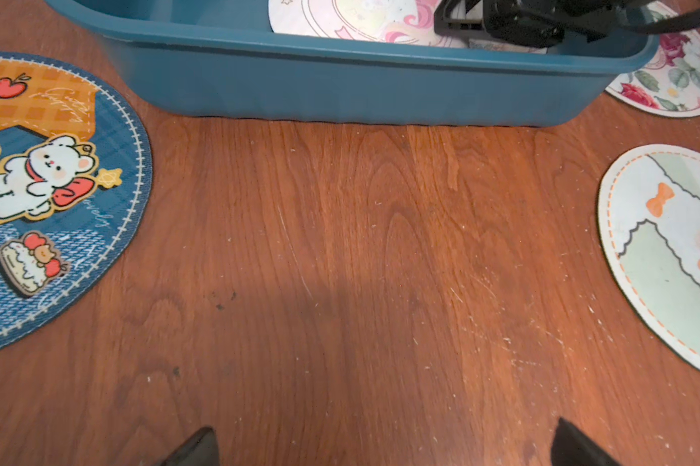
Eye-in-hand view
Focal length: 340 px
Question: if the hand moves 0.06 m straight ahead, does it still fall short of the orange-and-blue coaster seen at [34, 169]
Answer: Yes.

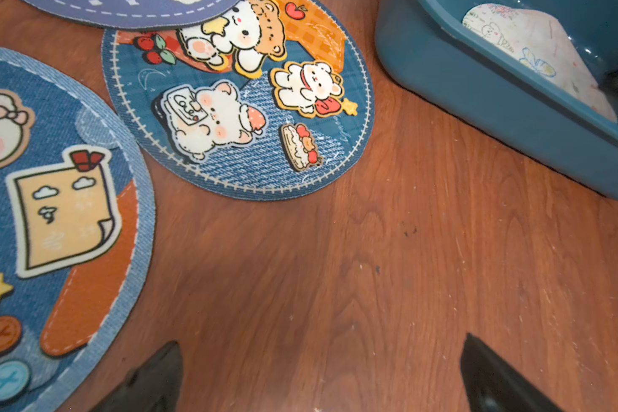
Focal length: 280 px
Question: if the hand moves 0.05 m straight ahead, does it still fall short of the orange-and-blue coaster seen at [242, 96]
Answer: Yes.

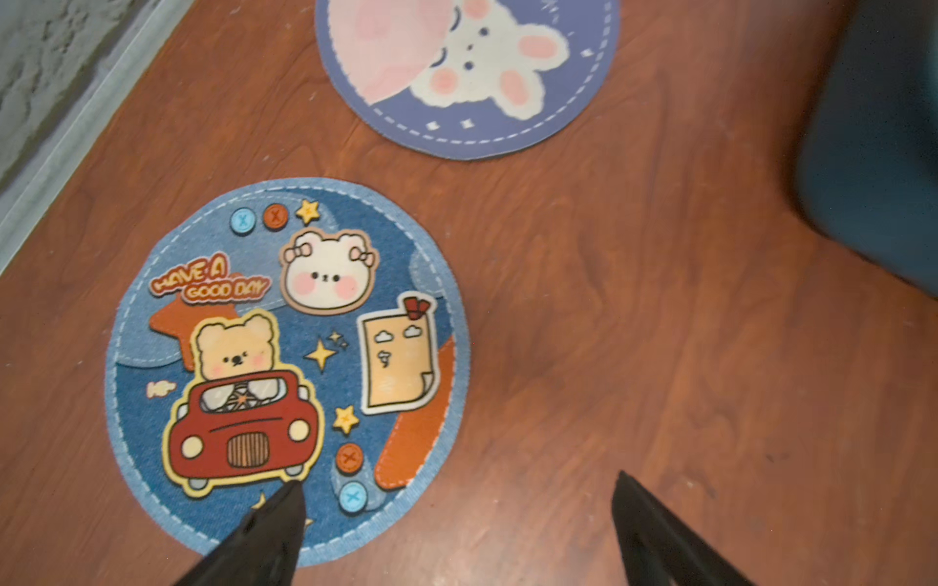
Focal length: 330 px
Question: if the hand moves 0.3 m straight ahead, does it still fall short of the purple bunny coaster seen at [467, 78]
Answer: No.

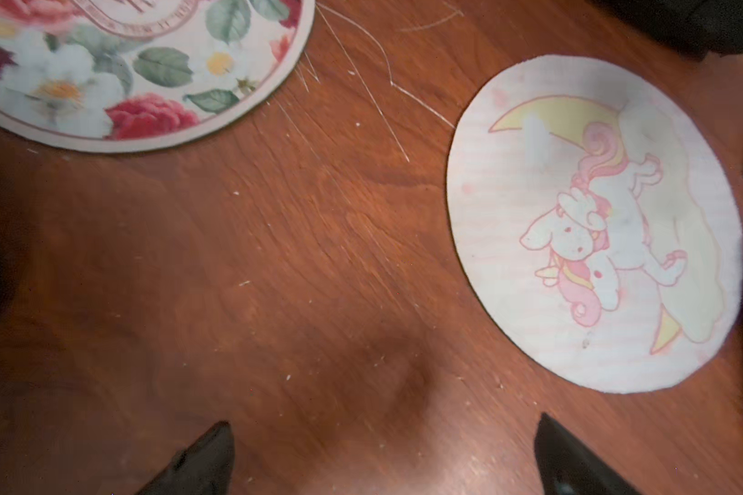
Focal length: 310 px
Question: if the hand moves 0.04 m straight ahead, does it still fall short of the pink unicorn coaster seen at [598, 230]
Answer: Yes.

